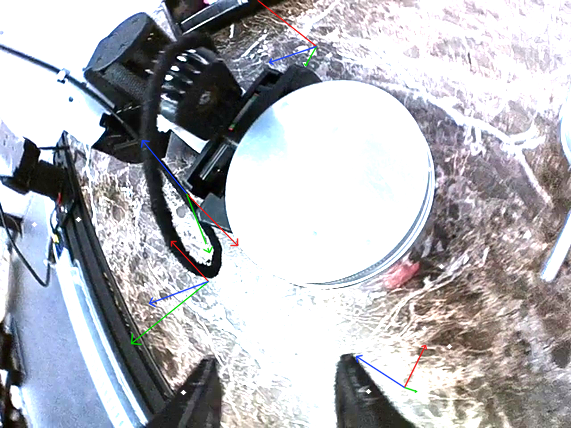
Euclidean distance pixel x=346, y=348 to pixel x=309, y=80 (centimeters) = 17.2
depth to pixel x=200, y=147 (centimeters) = 22.1
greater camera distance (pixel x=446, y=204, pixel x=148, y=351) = pixel x=148, y=351
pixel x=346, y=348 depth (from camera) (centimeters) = 18.4
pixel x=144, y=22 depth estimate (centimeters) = 16.5
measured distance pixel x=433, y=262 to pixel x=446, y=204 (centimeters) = 3.8
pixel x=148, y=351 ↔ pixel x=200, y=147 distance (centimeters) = 20.8
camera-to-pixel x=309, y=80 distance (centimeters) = 17.5
